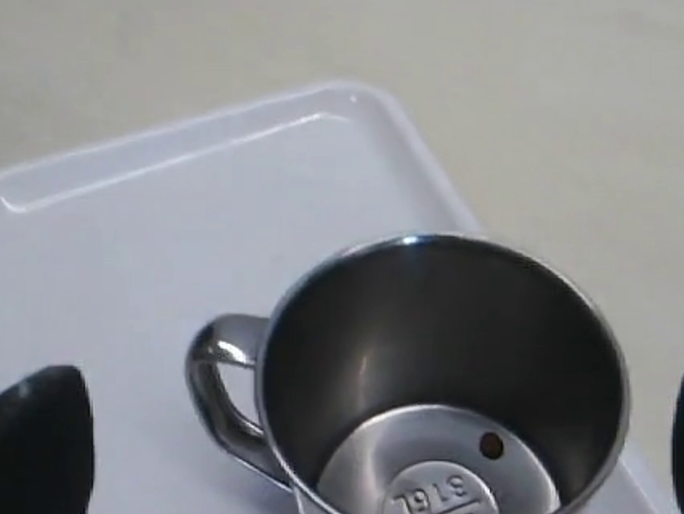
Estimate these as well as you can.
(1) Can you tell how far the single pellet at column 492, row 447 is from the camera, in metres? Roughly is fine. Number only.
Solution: 0.25
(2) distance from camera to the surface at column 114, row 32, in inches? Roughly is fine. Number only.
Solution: 17
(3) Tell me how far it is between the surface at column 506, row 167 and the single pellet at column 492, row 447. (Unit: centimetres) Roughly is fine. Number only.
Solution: 13
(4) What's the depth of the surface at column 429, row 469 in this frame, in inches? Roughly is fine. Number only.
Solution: 10
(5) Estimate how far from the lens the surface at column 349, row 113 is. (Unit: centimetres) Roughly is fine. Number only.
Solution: 36
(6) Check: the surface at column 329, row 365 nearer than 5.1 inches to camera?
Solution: nope
